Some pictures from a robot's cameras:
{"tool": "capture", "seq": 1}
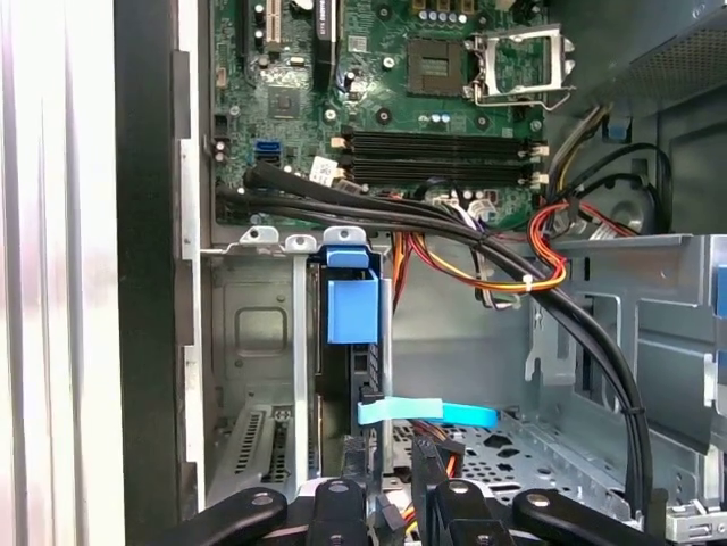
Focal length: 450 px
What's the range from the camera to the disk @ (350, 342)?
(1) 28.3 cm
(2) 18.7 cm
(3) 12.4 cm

2

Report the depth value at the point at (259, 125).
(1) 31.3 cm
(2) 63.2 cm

1

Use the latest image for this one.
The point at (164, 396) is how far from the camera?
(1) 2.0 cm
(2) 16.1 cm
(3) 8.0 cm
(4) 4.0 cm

2

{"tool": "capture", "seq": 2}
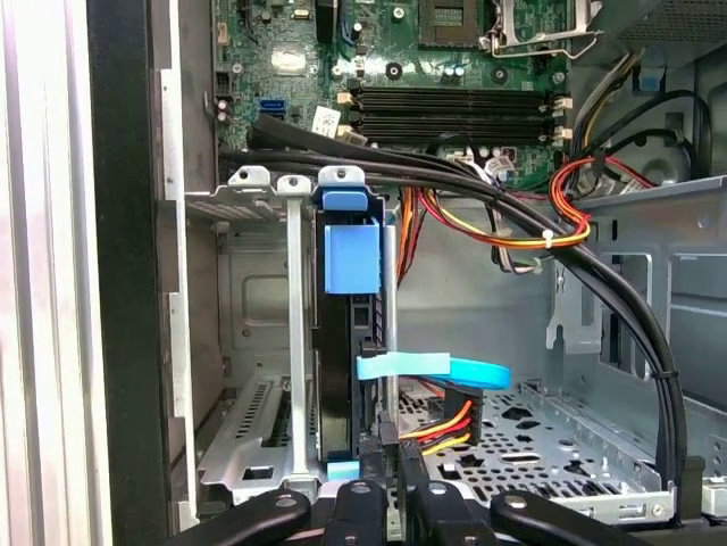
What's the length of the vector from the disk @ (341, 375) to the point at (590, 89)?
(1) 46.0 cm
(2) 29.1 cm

2

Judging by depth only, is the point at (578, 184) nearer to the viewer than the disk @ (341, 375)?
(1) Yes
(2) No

2

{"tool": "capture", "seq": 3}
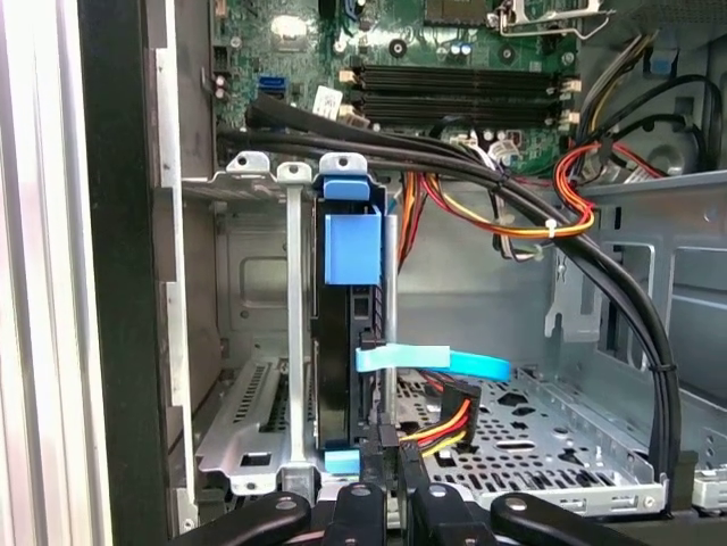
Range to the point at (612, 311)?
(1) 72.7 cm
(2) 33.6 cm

2

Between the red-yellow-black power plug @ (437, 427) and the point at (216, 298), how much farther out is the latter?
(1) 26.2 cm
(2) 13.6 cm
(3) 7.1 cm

2

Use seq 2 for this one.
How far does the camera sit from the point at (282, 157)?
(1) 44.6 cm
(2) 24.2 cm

2

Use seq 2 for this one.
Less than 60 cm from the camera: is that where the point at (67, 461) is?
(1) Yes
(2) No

1

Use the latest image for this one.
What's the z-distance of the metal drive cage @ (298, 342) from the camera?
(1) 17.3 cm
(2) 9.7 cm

1

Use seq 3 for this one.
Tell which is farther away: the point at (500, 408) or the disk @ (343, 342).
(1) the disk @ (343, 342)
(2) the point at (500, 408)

2

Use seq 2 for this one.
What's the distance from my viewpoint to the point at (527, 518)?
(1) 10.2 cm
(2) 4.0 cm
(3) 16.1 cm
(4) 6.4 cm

1

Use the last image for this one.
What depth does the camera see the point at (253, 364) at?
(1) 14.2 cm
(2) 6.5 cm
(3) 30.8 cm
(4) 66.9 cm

3

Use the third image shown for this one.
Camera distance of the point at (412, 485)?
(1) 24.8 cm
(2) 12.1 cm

2

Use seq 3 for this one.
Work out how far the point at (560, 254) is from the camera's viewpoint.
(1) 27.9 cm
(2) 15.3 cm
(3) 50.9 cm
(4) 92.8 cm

1

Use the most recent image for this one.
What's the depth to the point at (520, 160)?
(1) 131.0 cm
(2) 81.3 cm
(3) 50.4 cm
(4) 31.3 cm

4

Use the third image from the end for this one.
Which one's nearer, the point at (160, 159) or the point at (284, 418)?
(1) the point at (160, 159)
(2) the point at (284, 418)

1

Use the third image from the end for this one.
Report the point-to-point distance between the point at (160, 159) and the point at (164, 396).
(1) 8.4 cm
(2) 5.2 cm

1

